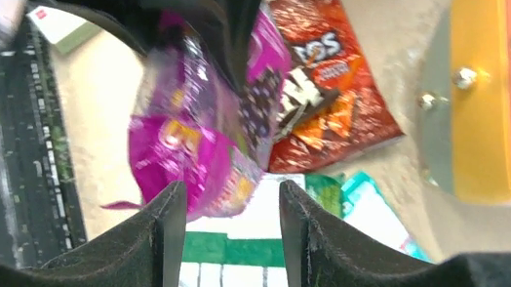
**Question:** After a 10 centimetres push forward along its pointing axis, is the end effector still shy of the dark brown Kettle chip packet? (Y/N)
**Answer:** Y

**Question:** Horizontal alignment with the dark brown Kettle chip packet requires moving which way, left or right?
**Answer:** right

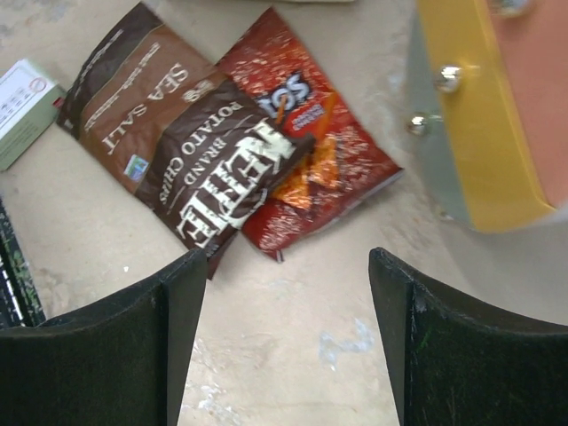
**Question:** Horizontal alignment with the dark brown Kettle chip packet requires moving which way, left or right?
**Answer:** left

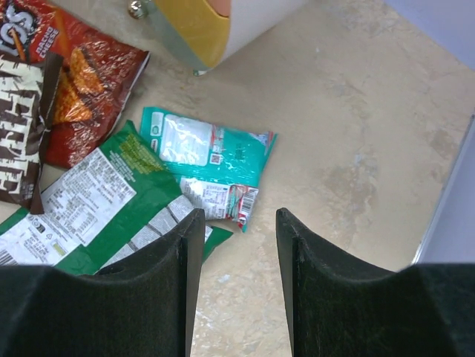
**Question:** Horizontal alignment with the dark brown Kettle chip packet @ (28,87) requires moving which way, left or right?
**Answer:** left

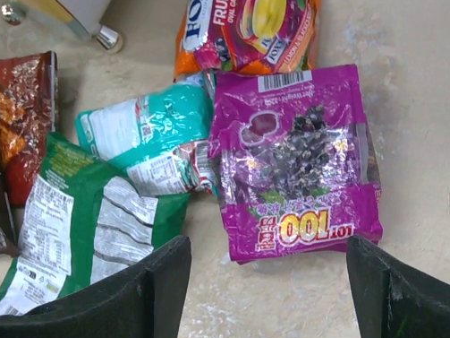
**Question:** Horizontal alignment with the green bag @ (89,227) requires moving which way, left or right?
**Answer:** left

